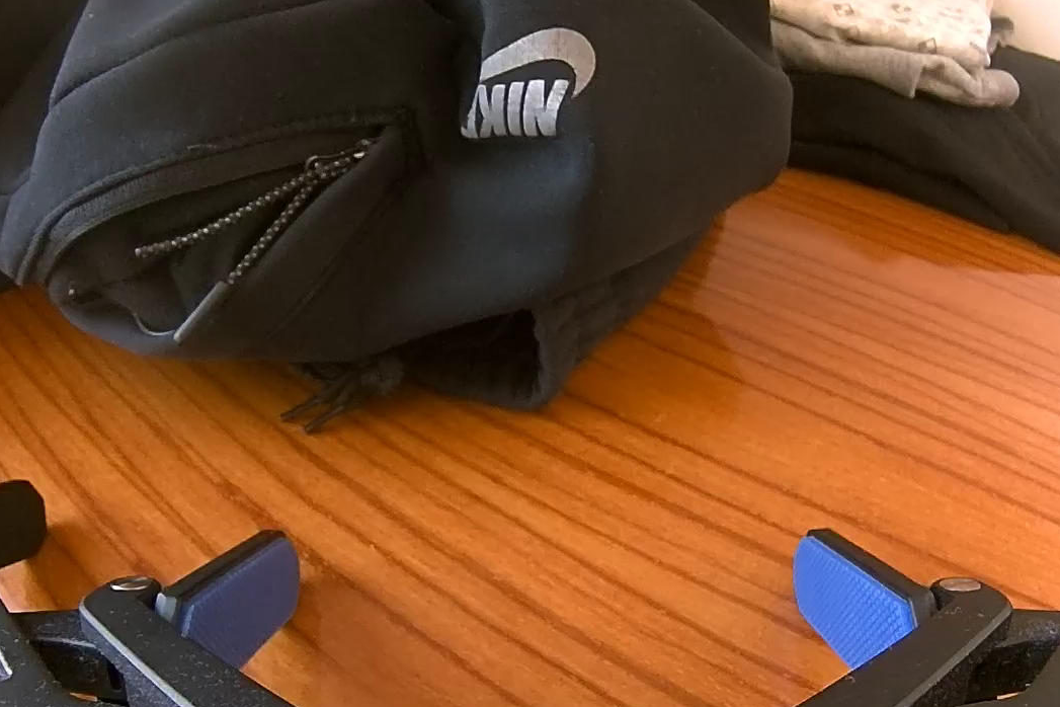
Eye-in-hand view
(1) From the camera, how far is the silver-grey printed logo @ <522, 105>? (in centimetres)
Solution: Approx. 16.1 centimetres
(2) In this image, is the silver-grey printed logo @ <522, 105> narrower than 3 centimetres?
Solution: Yep
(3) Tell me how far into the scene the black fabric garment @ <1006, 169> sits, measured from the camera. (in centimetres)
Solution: Approx. 31.2 centimetres
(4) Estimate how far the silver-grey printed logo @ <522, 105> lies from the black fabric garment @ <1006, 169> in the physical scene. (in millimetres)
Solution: Approx. 275 millimetres
